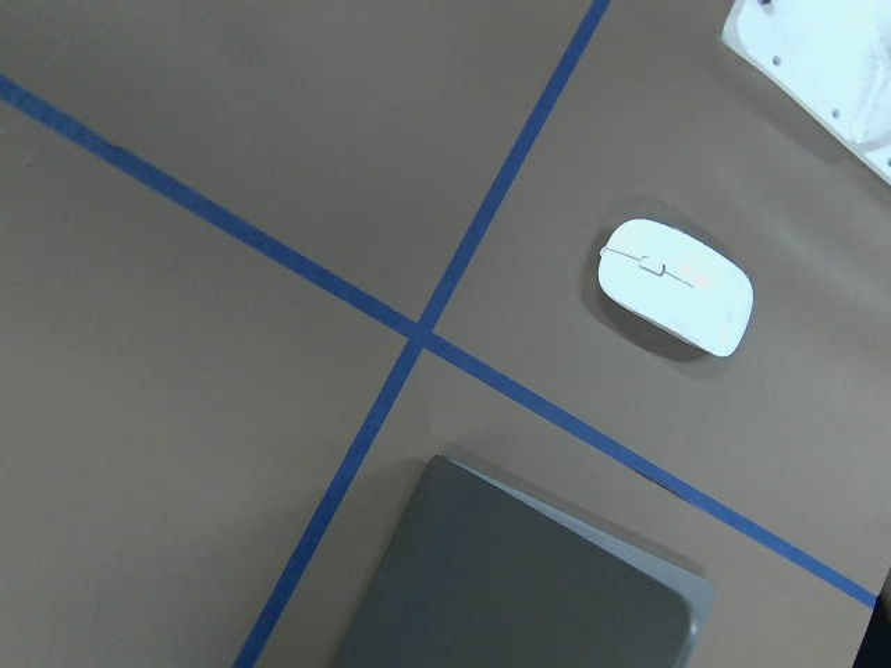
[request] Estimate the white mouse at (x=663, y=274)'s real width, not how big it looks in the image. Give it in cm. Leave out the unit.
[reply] 5.8
